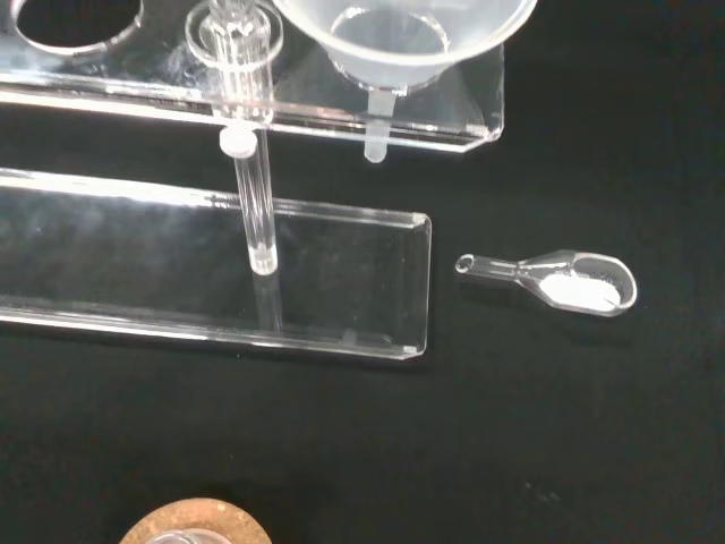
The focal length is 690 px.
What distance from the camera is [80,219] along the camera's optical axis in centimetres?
41.9

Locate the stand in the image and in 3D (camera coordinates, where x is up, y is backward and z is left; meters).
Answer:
[340,283], at (-0.006, -0.412, 0.015)

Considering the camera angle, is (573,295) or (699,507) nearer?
(699,507)

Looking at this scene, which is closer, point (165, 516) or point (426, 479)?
point (165, 516)

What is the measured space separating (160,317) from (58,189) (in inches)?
4.35

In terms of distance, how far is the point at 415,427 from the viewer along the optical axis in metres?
0.38

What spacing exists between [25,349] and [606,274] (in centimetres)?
33.4

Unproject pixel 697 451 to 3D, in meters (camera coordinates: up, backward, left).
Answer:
(-0.098, -0.383, -0.182)

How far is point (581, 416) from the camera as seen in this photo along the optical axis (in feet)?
1.27

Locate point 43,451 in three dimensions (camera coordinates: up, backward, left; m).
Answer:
(-0.091, -0.355, 0.164)

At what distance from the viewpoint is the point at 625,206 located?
457mm

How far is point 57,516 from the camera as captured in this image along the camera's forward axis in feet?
1.12

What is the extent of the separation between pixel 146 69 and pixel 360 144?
0.23 meters

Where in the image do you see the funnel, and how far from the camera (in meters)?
(399, 32), 0.262 meters

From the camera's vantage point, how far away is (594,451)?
37.8cm

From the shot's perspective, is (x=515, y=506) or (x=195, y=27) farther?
(x=515, y=506)

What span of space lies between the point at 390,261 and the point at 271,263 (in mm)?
73

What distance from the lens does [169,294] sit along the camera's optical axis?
400 mm

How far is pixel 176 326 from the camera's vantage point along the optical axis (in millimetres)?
392
